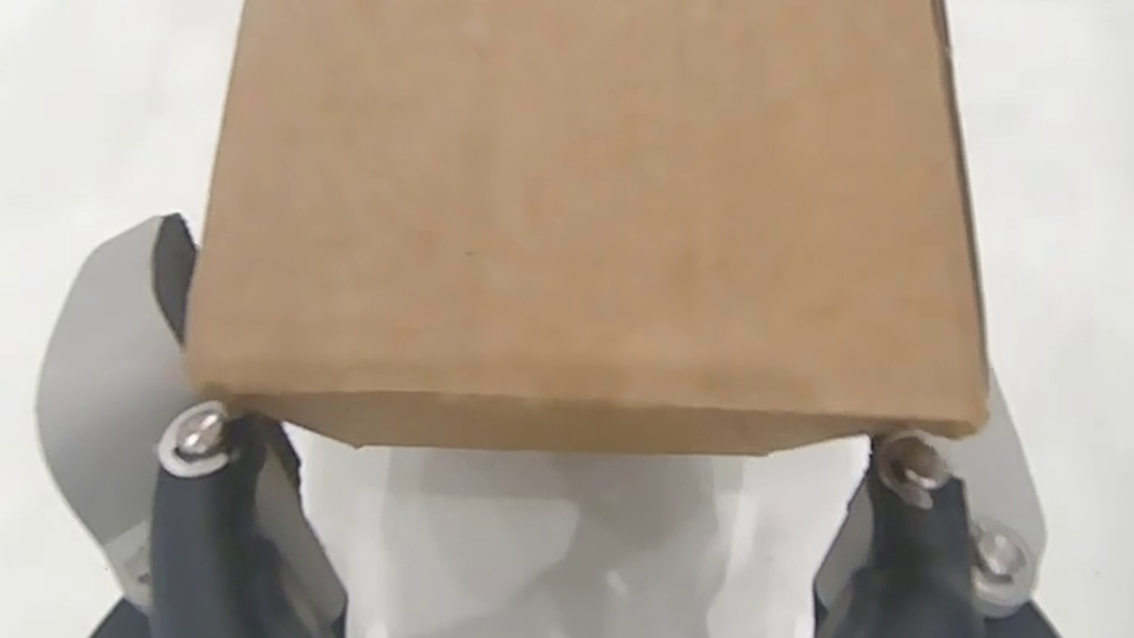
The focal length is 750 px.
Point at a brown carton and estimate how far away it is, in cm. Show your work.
Position in the image: (588, 142)
Opposite edges: (237, 45), (948, 69)
Apparent size = sqrt((948 - 237)^2 + (69 - 45)^2) = 711 px
Actual size: about 8.9 cm
Distance = focal length * actual size / apparent size = 750 * 8.9 / 711 = 9.4 cm
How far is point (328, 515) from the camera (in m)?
0.16
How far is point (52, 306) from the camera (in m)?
0.18
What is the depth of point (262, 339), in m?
0.08
